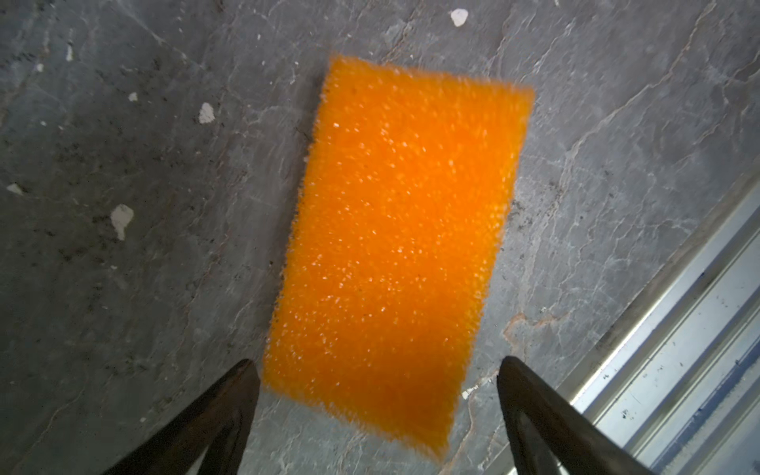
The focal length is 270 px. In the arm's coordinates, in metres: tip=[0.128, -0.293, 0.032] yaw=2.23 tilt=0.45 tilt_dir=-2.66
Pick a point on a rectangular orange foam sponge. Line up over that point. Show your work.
Rectangular orange foam sponge: at (413, 165)
Where the gripper would land: (376, 370)
Gap right in the image ≈ 0.013 m
Gap up in the image ≈ 0.071 m
Image right, in the arm's axes = (cos(yaw), sin(yaw)) = (cos(2.23), sin(2.23)) = (-0.612, 0.790)
Image up, in the arm's axes = (-sin(yaw), cos(yaw)) = (-0.790, -0.612)
Move = gap right × image right + gap up × image up = 0.013 × (-0.612, 0.790) + 0.071 × (-0.790, -0.612) = (-0.064, -0.033) m
Target = tip + move = (0.128, -0.293) + (-0.064, -0.033) = (0.064, -0.326) m
Distance to move = √((-0.064)² + (-0.033)²) = 0.072 m
Lined up before the move (within 0.02 m)? 0.072 ≥ 0.02, so no
